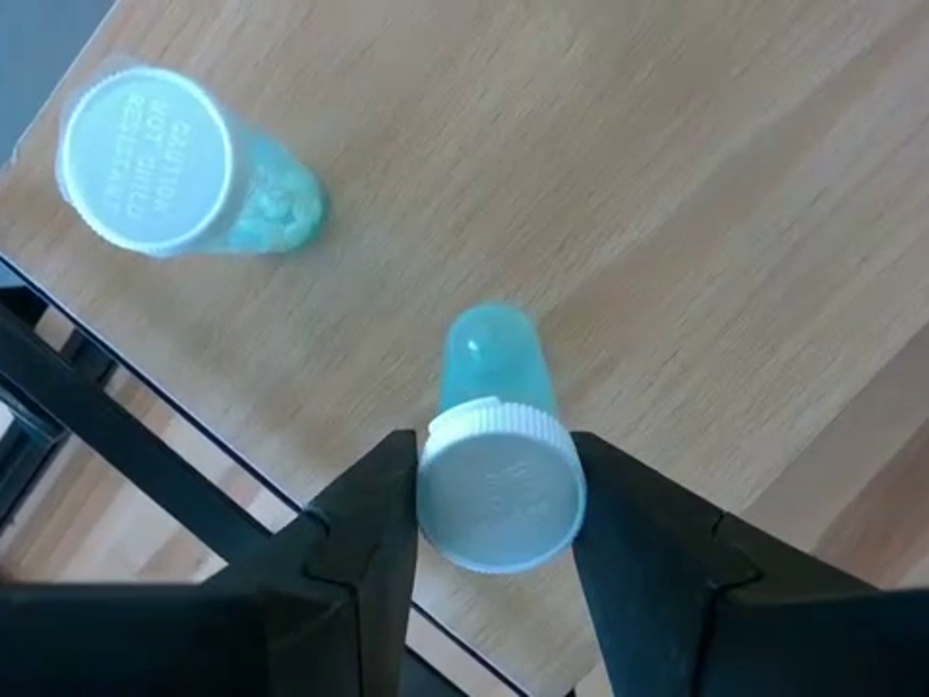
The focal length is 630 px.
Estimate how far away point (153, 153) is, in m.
0.089
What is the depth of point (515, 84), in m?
0.142
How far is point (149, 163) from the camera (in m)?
0.089
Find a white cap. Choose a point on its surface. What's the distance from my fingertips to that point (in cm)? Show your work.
Where the fingertips would meet: at (503, 463), depth: about 11.0 cm
White cap: at (504, 490), depth: about 8.8 cm
Ahead = object depth - fingertip depth = 8.8 - 11.0 = -2.2 cm
Right of the fingertips: about -0.2 cm
Down from the fingertips: about 0.0 cm
Distance = sqrt(ahead^2 + right^2 + down^2) = sqrt((-2.2)^2 + (-0.2)^2 + 0.0^2) = 2.2 cm
